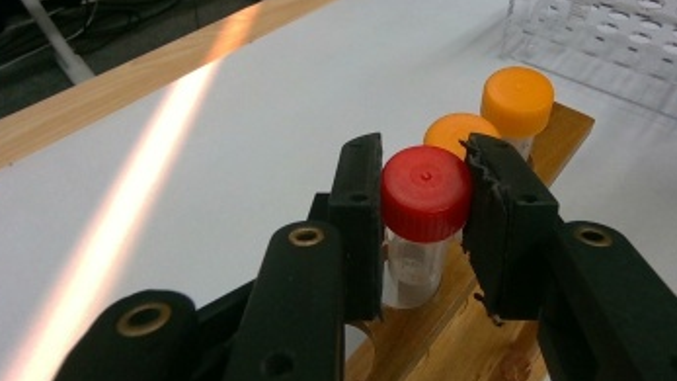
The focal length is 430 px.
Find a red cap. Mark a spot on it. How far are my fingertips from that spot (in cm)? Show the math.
Where the fingertips would meet: at (420, 185), depth: about 11.4 cm
Red cap: at (426, 176), depth: about 8.8 cm
Ahead = object depth - fingertip depth = 8.8 - 11.4 = -2.6 cm
Right of the fingertips: about -0.1 cm
Down from the fingertips: about -0.3 cm
Total distance = sqrt(ahead^2 + right^2 + down^2) = sqrt((-2.6)^2 + (-0.1)^2 + (-0.3)^2) = 2.6 cm
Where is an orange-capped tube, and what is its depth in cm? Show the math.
Position in the image: (517, 92)
Opposite edges: (484, 89), (547, 124)
Apparent size = sqrt((547 - 484)^2 + (124 - 89)^2) = 72 px
Physical size: about 2.2 cm
Depth = focal length * physical size / apparent size = 430 * 2.2 / 72 = 13.1 cm
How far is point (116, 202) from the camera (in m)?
0.263
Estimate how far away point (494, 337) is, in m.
0.184
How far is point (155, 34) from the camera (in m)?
1.631
